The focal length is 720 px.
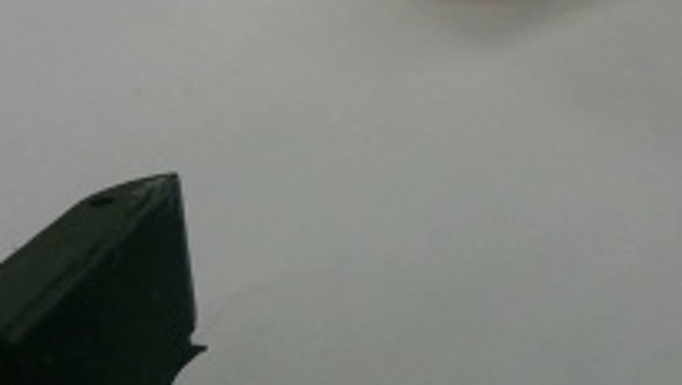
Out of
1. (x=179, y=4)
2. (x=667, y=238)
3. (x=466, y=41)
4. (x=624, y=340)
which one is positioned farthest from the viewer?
(x=179, y=4)

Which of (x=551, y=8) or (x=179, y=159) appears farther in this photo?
(x=551, y=8)

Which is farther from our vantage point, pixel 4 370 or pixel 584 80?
pixel 584 80

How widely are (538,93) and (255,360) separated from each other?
13.2 centimetres

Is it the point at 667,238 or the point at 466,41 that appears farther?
the point at 466,41

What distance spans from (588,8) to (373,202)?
0.454 ft

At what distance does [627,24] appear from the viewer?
268mm

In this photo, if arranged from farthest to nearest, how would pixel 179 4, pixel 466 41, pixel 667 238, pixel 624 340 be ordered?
pixel 179 4
pixel 466 41
pixel 667 238
pixel 624 340

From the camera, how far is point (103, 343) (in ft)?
0.260

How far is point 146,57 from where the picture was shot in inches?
10.90

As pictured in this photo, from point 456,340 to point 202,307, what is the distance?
0.064 m

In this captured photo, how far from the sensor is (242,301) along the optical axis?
0.187m

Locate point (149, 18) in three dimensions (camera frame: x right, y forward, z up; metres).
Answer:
(-0.075, 0.298, 0.071)

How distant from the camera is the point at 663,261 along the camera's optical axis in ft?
0.595

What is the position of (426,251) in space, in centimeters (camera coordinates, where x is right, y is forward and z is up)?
(2.4, 19.3, -1.6)

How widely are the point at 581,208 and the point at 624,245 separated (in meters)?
0.017

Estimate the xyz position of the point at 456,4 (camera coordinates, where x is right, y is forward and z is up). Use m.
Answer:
(0.048, 0.287, 0.077)

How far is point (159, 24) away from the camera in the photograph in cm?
29.4

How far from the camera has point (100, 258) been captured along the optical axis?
7.8 centimetres

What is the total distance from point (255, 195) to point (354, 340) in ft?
0.198

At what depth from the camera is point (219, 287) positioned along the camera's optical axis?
19.1 cm

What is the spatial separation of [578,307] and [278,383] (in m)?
0.075

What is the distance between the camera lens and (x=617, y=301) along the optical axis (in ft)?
0.571
